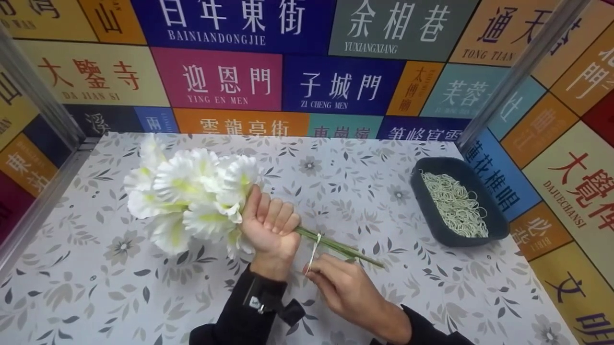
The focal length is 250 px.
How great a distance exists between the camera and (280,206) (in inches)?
15.44

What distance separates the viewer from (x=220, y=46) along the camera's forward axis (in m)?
0.576

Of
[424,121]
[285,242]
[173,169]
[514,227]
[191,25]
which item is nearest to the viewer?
[173,169]

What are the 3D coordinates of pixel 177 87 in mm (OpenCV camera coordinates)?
(-317, -229, 647)

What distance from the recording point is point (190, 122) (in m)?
0.729

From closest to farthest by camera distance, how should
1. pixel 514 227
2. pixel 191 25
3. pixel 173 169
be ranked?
pixel 173 169
pixel 191 25
pixel 514 227

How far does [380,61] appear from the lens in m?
0.628

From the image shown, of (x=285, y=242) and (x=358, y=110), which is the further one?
(x=358, y=110)

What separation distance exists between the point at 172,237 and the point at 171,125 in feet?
1.484

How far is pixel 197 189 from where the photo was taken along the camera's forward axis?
36.8 centimetres

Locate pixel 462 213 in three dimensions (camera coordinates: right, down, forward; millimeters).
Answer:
(402, 93, 629)

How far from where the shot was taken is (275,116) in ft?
2.404

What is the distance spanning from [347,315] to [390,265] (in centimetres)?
23.5

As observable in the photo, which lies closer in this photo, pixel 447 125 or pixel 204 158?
pixel 204 158

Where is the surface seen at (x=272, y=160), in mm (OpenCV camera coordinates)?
(-82, -46, 716)

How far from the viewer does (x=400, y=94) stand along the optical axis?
2.283 feet

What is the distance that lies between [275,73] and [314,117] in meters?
0.172

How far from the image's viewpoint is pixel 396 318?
0.368m

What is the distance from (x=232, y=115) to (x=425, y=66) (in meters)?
0.526

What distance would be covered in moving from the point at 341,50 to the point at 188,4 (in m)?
0.337

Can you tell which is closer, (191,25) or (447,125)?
(191,25)

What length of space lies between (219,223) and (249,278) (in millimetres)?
92

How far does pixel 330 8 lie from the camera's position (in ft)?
1.714
